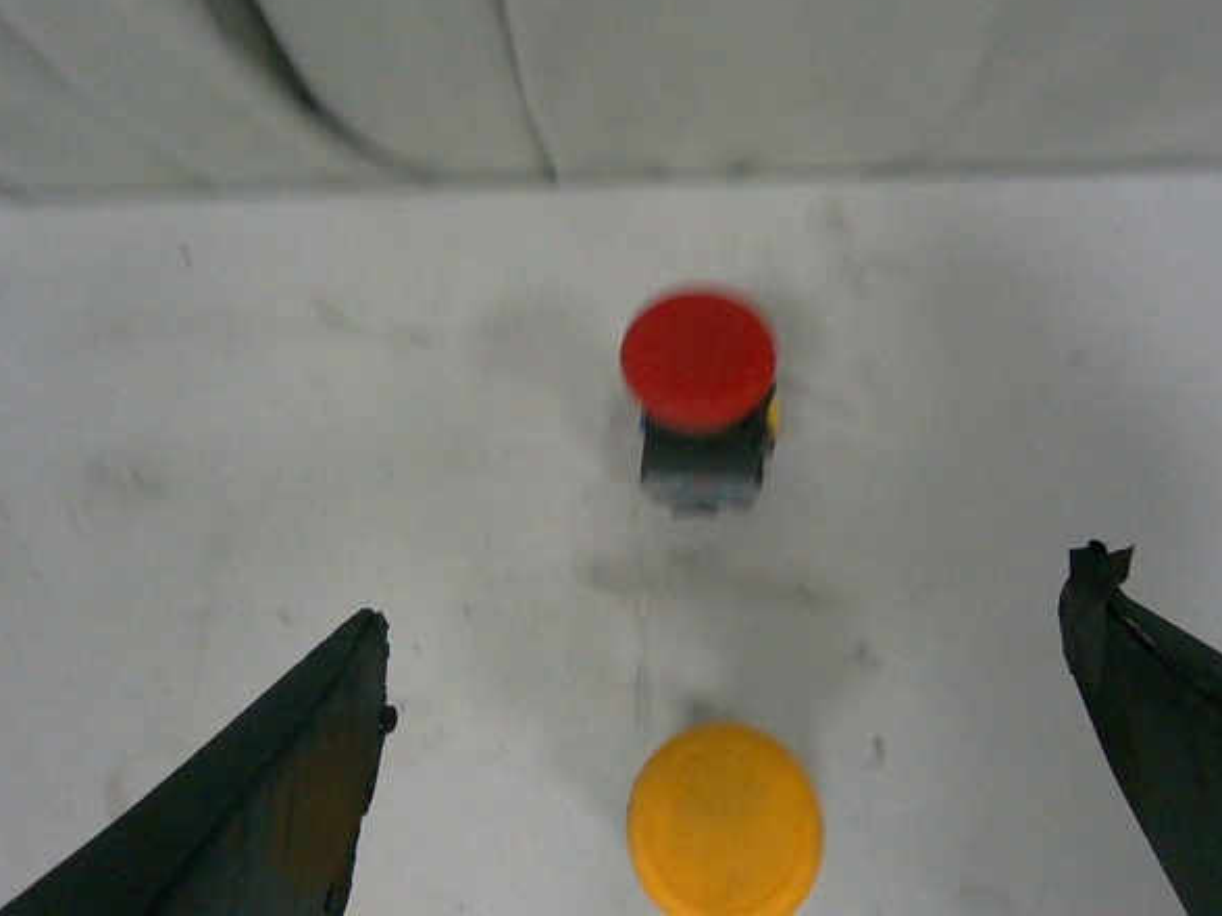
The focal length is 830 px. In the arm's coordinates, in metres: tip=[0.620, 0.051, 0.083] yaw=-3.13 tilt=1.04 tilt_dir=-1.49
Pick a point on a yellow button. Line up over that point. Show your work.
Yellow button: pixel (721, 812)
Going straight down, the gripper lands at: (704, 722)
Error right in the picture ≈ 0.002 m
Error up in the picture ≈ -0.017 m
Picture right, in the arm's axes = (cos(yaw), sin(yaw)) = (cos(-3.13), sin(-3.13)) = (-1.000, -0.012)
Picture up, in the arm's axes = (-sin(yaw), cos(yaw)) = (0.012, -1.000)
Move = error right × picture right + error up × picture up = 0.002 × (-1.000, -0.012) + (-0.017) × (0.012, -1.000) = (-0.002, 0.017) m
Goal = tip + move = (0.620, 0.051) + (-0.002, 0.017) = (0.618, 0.068) m
Length of the move = √((-0.002)² + 0.017²) = 0.017 m
Lined up before moving (within 0.02 m)? 0.017 < 0.02, so yes
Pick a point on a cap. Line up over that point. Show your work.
Cap: pixel (698, 352)
Going straight down, the gripper lands at: (704, 722)
Error right in the picture ≈ 0.001 m
Error up in the picture ≈ 0.085 m
Picture right, in the arm's axes = (cos(yaw), sin(yaw)) = (cos(-3.13), sin(-3.13)) = (-1.000, -0.012)
Picture up, in the arm's axes = (-sin(yaw), cos(yaw)) = (0.012, -1.000)
Move = error right × picture right + error up × picture up = 0.001 × (-1.000, -0.012) + 0.085 × (0.012, -1.000) = (0.000, -0.085) m
Goal = tip + move = (0.620, 0.051) + (0.000, -0.085) = (0.620, -0.034) m
Length of the move = √(0.000² + (-0.085)²) = 0.085 m
Lined up before moving (within 0.02 m)? 0.085 ≥ 0.02, so no
